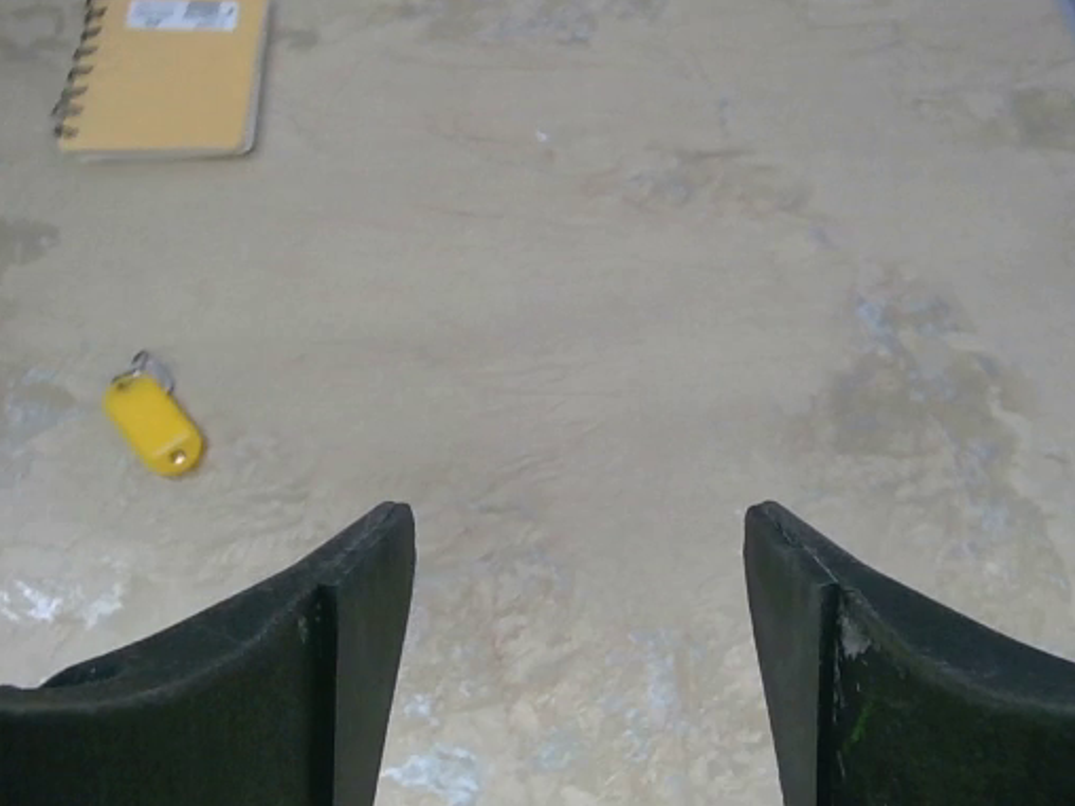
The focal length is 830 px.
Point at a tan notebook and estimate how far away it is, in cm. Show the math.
Position in the image: (164, 81)
Edges: (74, 68), (262, 73)
Size in pixels = √((262 - 74)² + (73 - 68)²) = 188 px
Physical size ≈ 8.6 cm
Depth = focal length × physical size / size in pixels = 830 × 8.6 / 188 = 38.0 cm
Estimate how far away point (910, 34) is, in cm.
43.0
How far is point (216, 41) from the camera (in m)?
0.392
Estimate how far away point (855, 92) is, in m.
0.411
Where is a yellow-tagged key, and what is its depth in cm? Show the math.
Position in the image: (144, 411)
Edges: (125, 439), (177, 402)
Size in pixels = √((177 - 125)² + (439 - 402)²) = 64 px
Physical size ≈ 2.3 cm
Depth = focal length × physical size / size in pixels = 830 × 2.3 / 64 = 29.8 cm
